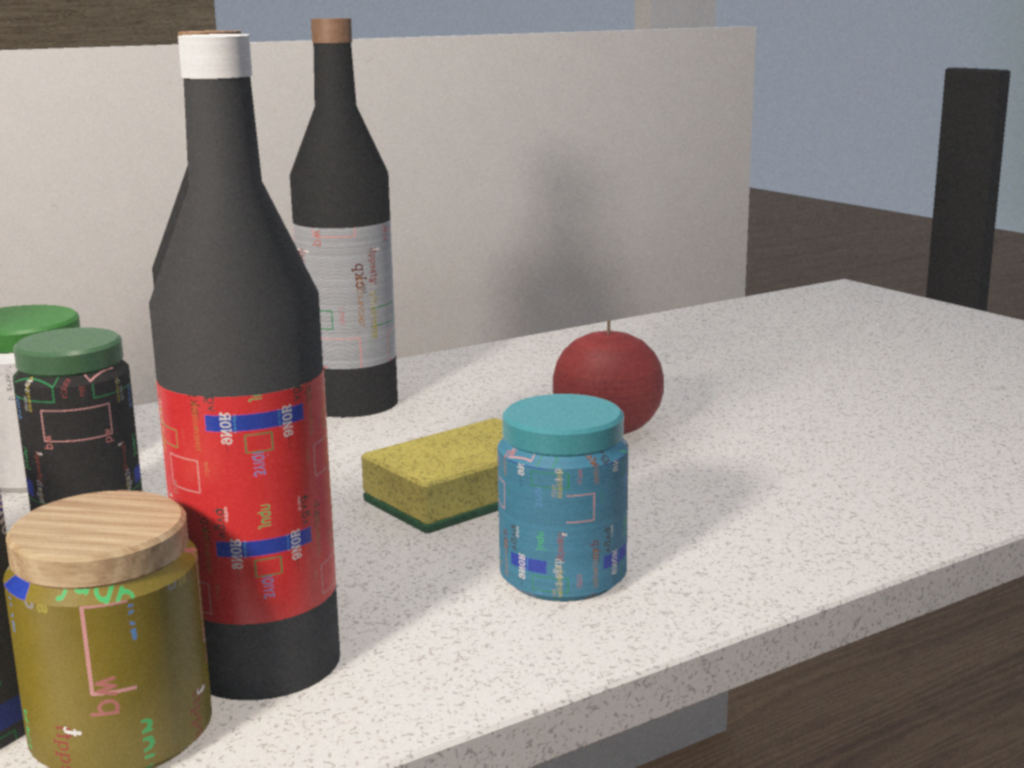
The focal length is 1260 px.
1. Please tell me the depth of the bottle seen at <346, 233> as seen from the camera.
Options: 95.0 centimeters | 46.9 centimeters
95.0 centimeters
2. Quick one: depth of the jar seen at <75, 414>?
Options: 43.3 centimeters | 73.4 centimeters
73.4 centimeters
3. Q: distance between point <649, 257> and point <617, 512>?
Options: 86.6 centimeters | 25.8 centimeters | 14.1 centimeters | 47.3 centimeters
86.6 centimeters
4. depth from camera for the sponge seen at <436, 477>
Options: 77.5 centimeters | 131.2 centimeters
77.5 centimeters
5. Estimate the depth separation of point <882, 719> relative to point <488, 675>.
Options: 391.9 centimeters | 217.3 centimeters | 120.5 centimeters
120.5 centimeters
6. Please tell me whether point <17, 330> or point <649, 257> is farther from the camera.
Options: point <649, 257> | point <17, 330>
point <649, 257>
